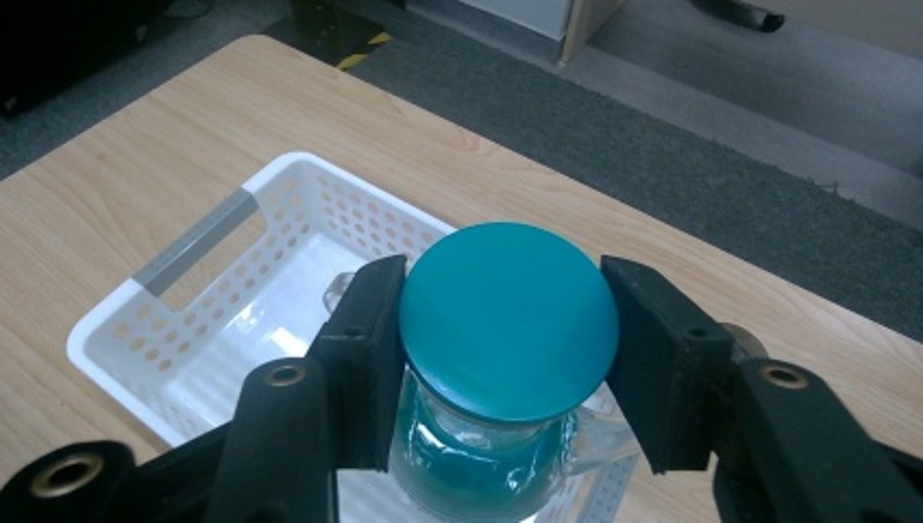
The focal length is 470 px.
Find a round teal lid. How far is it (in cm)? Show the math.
Position in the image: (508, 303)
Endpoints: (399, 322), (617, 322)
Apparent size = 617 - 399 = 218 px
Physical size ≈ 3.8 cm
Depth = focal length × physical size / apparent size = 470 × 3.8 / 218 = 8.2 cm
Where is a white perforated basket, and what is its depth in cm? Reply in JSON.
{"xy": [168, 354], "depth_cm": 28.6}
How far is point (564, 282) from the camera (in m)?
0.087
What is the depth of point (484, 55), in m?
1.496
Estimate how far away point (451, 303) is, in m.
0.084
